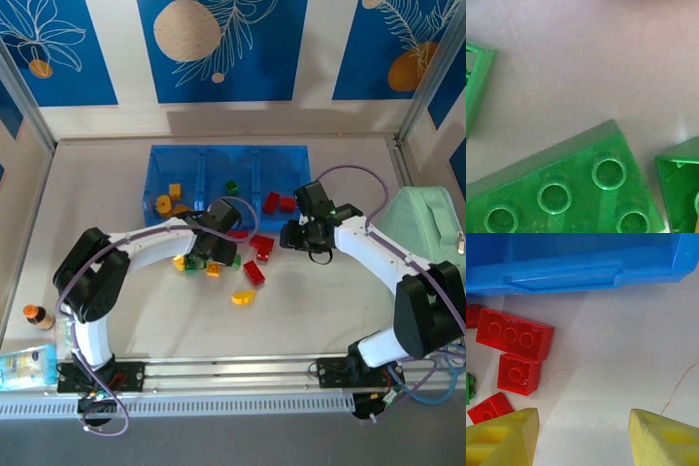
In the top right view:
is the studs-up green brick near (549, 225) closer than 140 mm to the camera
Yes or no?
Yes
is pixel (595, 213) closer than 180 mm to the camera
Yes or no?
Yes
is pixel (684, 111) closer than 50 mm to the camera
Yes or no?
No
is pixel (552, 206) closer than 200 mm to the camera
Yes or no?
Yes
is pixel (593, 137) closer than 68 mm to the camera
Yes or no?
No
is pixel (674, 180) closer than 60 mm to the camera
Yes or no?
No
